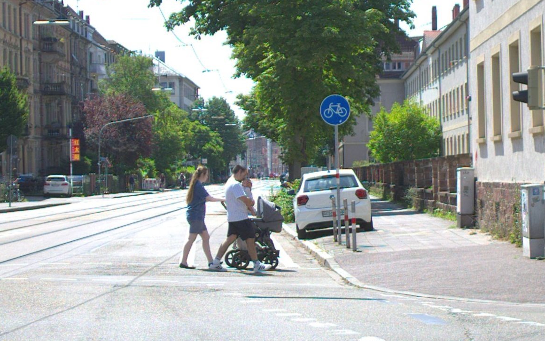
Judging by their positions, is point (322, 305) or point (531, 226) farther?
point (531, 226)

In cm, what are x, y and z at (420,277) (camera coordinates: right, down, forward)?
(212, 153, 2307)

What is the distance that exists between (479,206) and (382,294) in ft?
47.5

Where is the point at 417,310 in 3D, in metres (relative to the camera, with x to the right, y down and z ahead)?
(1.60, 1.53, 17.73)

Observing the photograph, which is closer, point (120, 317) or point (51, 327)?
point (51, 327)

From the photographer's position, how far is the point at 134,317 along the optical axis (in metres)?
16.7

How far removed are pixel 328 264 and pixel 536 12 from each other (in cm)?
545

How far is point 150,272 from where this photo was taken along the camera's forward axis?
2413cm

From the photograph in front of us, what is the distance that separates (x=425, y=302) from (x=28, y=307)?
4.77 metres

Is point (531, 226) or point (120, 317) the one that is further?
point (531, 226)

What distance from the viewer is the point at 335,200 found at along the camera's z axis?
35.5 metres

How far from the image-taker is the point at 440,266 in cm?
2435

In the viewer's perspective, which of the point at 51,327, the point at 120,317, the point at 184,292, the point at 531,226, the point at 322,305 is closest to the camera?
the point at 51,327

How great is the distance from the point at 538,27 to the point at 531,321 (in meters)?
11.2

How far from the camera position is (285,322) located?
15.9 m

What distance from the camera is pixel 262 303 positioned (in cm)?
1878

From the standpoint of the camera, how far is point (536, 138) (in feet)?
88.9

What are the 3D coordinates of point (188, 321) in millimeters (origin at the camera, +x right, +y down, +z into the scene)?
(-840, 1498, 16083)

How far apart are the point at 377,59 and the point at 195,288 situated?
38.8 metres

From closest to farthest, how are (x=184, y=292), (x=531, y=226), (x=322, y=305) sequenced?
1. (x=322, y=305)
2. (x=184, y=292)
3. (x=531, y=226)

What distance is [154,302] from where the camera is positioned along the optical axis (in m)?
18.8

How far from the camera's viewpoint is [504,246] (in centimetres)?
2721

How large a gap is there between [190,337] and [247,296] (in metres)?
5.38
